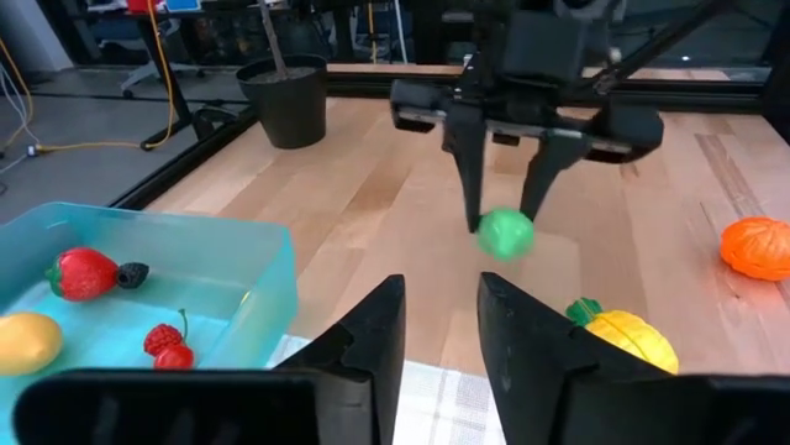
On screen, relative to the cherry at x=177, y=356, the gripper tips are higher.
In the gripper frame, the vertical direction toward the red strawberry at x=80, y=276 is down.
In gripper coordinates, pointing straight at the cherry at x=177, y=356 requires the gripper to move down.
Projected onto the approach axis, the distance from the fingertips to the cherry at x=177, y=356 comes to 124 millimetres.
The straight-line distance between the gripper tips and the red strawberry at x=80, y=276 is 348 millimetres.
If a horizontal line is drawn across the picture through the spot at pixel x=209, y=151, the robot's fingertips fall below it.
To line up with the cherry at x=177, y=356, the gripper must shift left.
